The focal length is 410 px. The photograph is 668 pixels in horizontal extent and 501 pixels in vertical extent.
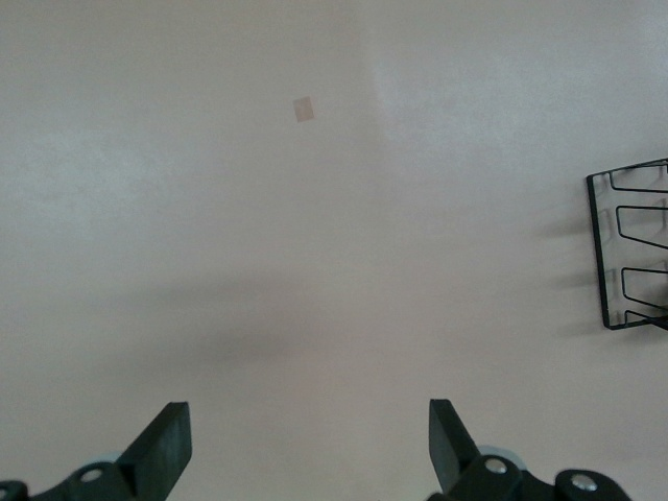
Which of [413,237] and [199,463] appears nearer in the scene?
[413,237]

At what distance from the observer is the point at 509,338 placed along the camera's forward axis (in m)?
0.596

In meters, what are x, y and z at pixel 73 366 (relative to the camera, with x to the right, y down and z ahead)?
(-0.409, 0.173, 0.622)

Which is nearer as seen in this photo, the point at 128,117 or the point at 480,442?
the point at 128,117

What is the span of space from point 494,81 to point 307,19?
0.263m

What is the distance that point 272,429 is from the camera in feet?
2.066

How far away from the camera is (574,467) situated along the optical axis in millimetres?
626

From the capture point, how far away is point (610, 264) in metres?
0.574

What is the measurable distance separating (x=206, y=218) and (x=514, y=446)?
1.906ft

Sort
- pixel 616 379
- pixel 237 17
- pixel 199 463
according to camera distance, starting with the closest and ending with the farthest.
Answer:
1. pixel 237 17
2. pixel 616 379
3. pixel 199 463

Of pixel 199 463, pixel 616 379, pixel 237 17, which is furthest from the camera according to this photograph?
pixel 199 463

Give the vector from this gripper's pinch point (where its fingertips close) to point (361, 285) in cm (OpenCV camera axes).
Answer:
(4.6, -1.8, 42.5)

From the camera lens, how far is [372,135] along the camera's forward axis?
1.821ft

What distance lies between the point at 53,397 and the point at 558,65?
887 millimetres

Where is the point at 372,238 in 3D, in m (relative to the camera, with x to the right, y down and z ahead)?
(0.050, -0.024, 0.578)

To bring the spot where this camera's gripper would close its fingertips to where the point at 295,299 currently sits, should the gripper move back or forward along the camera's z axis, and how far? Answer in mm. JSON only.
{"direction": "forward", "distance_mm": 431}

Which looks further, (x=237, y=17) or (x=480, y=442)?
(x=480, y=442)

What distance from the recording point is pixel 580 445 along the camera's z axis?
0.620 m

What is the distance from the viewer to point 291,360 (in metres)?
0.611

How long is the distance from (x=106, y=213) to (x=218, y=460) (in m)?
0.419

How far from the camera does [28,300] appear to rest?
1.987 ft

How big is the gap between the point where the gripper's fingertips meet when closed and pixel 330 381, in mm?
469

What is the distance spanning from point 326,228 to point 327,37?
0.255 metres

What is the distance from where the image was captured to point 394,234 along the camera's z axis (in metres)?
0.576

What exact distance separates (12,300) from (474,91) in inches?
29.08

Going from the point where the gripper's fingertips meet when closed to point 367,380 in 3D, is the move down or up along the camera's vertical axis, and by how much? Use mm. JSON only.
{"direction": "down", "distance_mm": 128}

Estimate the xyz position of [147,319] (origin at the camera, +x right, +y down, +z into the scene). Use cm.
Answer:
(-28.5, 9.8, 60.6)
